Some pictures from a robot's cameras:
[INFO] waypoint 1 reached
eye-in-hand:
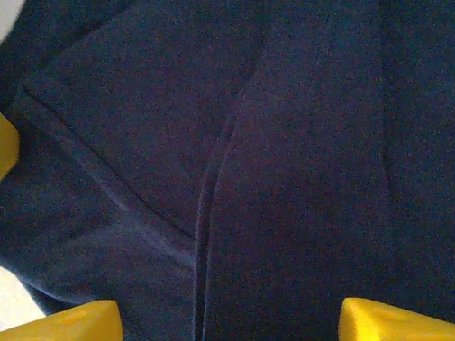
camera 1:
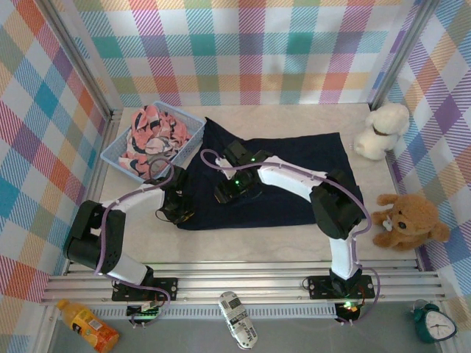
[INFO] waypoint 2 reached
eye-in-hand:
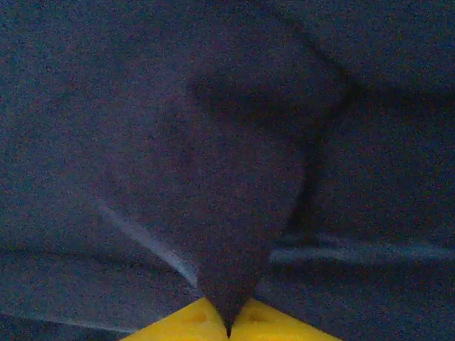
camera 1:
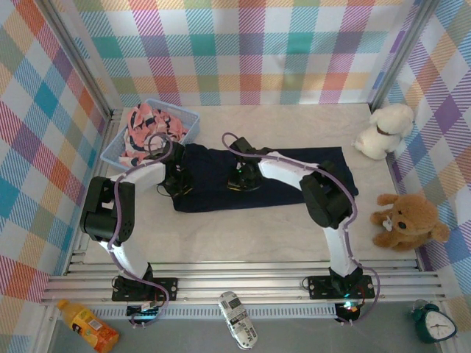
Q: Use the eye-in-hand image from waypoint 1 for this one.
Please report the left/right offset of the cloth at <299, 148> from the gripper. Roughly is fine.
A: right: 28 millimeters
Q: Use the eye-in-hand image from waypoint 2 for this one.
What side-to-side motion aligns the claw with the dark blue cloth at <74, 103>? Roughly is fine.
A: left: 53 millimeters
